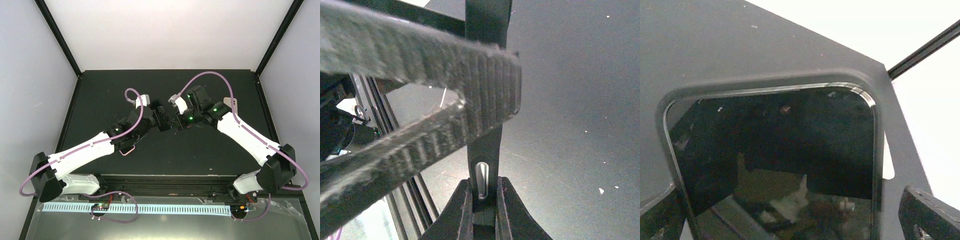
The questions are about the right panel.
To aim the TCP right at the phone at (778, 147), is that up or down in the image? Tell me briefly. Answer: Camera frame says up.
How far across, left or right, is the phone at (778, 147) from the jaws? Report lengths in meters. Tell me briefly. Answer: I'd say 0.005 m to the left.
